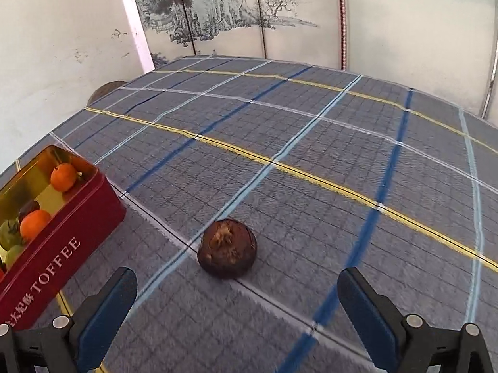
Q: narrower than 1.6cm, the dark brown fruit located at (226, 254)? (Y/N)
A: N
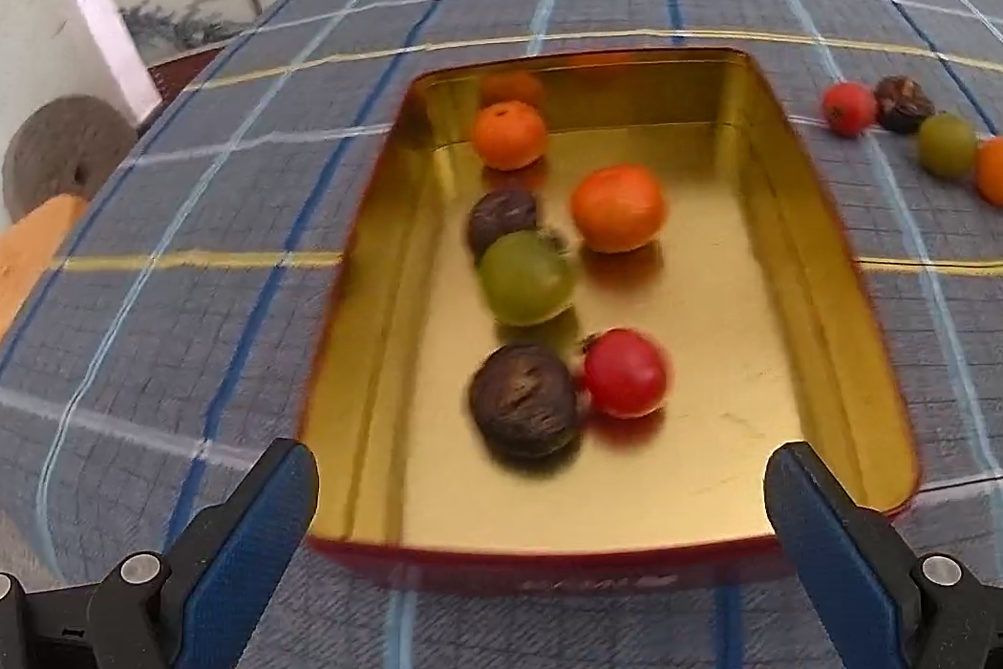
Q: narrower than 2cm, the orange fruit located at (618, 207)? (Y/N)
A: N
